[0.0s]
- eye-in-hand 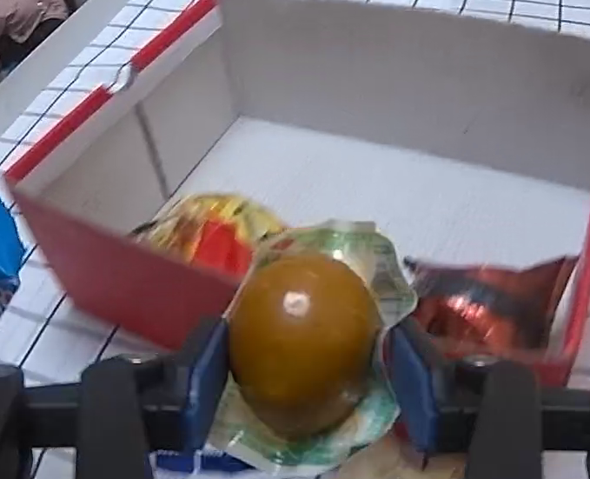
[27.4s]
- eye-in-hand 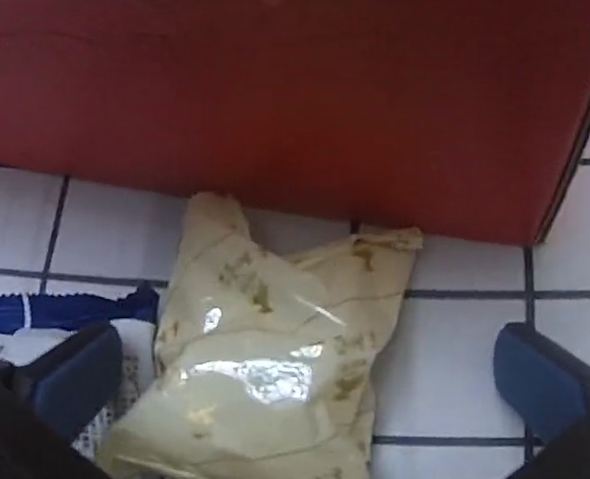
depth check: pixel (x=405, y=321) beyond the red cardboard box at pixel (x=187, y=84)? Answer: Yes.
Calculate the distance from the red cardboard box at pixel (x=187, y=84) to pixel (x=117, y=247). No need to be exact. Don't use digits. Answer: Nine centimetres.
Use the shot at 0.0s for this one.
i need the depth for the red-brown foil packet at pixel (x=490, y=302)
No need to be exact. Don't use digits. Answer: Twenty-eight centimetres.
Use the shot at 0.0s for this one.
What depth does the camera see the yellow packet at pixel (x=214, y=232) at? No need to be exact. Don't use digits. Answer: Thirty-two centimetres.
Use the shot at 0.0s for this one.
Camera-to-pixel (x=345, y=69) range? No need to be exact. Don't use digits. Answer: Forty-three centimetres.
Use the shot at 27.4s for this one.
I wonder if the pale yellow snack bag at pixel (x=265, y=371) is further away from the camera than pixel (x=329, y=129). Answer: Yes.
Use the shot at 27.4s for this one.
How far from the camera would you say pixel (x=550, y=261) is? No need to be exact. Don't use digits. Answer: Seventeen centimetres.
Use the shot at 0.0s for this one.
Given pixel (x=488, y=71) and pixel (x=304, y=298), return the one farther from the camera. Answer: Pixel (x=488, y=71).
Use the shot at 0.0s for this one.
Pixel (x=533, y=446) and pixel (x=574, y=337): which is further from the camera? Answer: Pixel (x=574, y=337).
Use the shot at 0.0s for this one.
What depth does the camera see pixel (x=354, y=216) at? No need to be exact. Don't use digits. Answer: Forty-one centimetres.
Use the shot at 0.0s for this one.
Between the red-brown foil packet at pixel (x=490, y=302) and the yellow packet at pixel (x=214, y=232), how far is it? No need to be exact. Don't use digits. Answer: Fourteen centimetres.
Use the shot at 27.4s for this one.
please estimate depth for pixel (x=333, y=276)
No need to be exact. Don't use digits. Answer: Fifteen centimetres.
